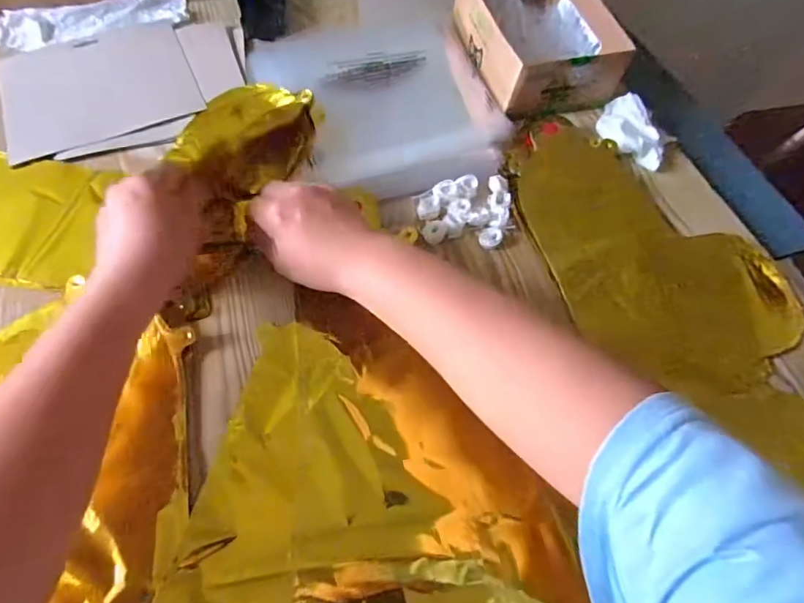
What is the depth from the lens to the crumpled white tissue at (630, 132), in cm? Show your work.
Edge pixels: (603, 108), (665, 152)
Actual size parallel to the image plane: about 7.6 cm
Size in pixels = sqrt((665 - 603)^2 + (152 - 108)^2) = 76 px
Focal length: about 510 px
Depth = focal length * actual size / size in pixels = 510 * 7.6 / 76 = 51.0 cm
